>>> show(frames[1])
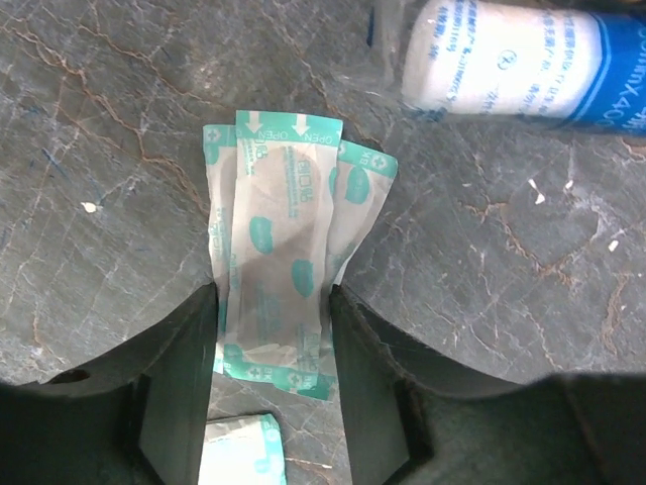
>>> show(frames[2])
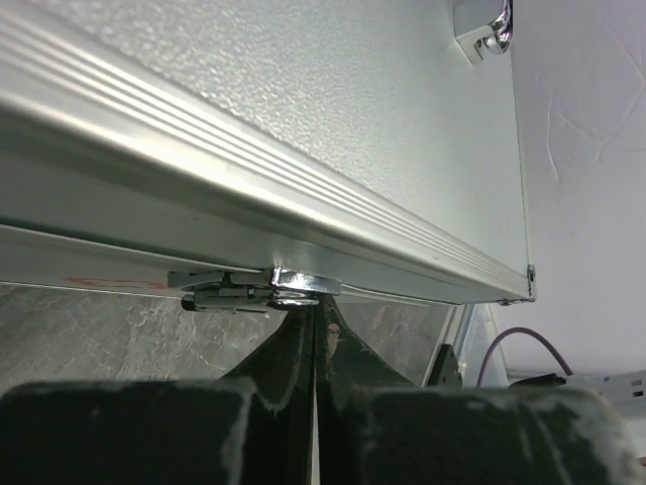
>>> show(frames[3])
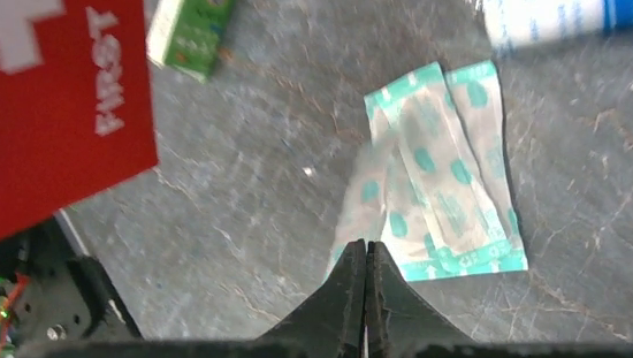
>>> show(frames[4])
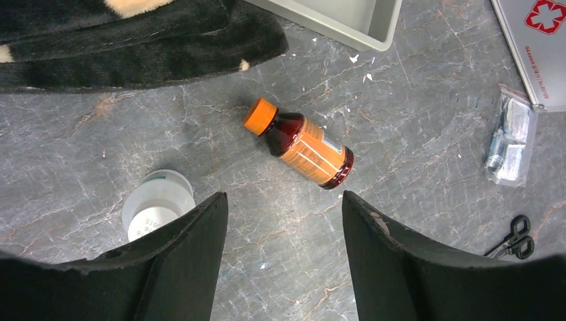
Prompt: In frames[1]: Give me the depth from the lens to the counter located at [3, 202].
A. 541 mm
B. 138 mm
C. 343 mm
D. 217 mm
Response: B. 138 mm

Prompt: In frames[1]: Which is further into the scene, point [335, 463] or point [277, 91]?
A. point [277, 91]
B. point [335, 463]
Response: B. point [335, 463]

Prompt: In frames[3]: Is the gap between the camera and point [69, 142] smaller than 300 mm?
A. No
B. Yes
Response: B. Yes

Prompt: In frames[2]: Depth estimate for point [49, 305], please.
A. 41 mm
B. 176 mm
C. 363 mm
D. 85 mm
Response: B. 176 mm

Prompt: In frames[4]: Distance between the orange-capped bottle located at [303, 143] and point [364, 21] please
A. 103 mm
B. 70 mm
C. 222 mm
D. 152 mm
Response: D. 152 mm

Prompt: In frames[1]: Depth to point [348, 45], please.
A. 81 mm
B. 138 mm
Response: B. 138 mm

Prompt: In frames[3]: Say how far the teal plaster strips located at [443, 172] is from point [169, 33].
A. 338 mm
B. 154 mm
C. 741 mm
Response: B. 154 mm

